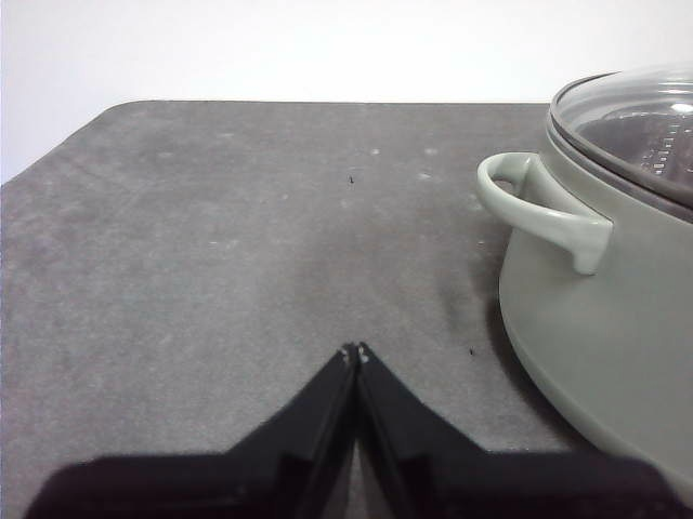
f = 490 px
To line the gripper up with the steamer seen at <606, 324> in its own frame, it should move 10.4 cm to the right and 2.5 cm down.
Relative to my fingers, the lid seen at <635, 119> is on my right.
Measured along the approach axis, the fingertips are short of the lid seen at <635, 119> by 19.5 cm.
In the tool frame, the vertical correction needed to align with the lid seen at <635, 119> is 4.7 cm up.
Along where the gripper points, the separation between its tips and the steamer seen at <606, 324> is 6.7 cm.
